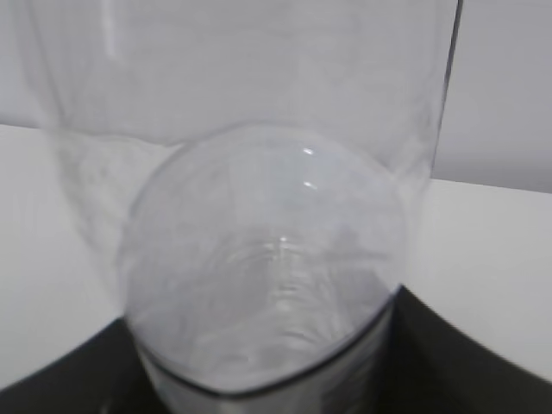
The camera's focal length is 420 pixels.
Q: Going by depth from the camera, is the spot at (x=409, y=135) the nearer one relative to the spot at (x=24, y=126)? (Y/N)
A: Y.
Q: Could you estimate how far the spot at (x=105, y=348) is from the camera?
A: 8.0 cm or so.
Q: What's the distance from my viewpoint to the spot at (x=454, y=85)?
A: Its depth is about 33.3 cm.
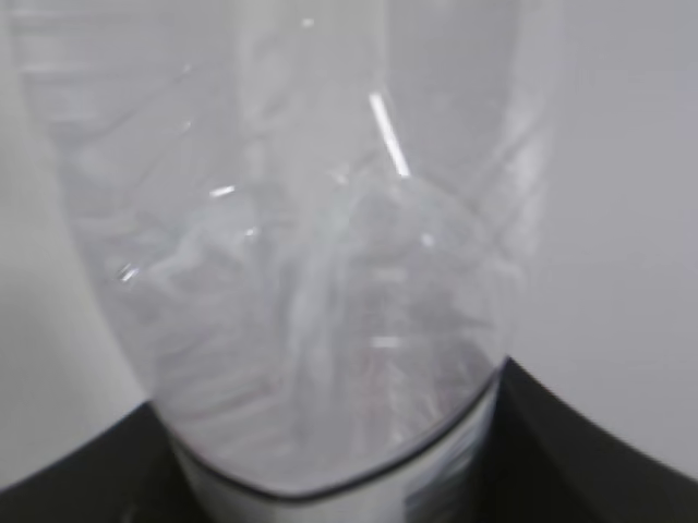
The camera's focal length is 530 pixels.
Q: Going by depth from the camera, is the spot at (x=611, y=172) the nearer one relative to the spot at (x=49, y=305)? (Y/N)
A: N.
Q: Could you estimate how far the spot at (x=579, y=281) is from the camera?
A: 29.0 cm or so.
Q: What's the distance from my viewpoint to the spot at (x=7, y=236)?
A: Its depth is about 20.9 cm.
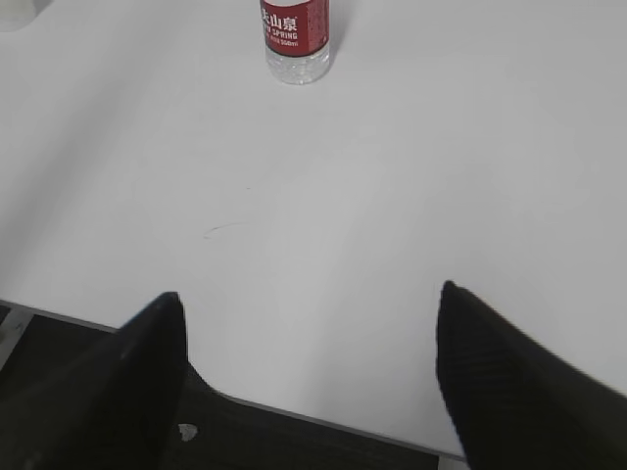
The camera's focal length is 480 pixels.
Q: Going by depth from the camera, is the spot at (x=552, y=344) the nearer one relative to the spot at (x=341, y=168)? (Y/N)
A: Y.
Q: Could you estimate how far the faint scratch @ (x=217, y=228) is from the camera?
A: 38.8 cm or so.
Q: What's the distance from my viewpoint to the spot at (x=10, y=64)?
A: Its depth is about 51.3 cm.
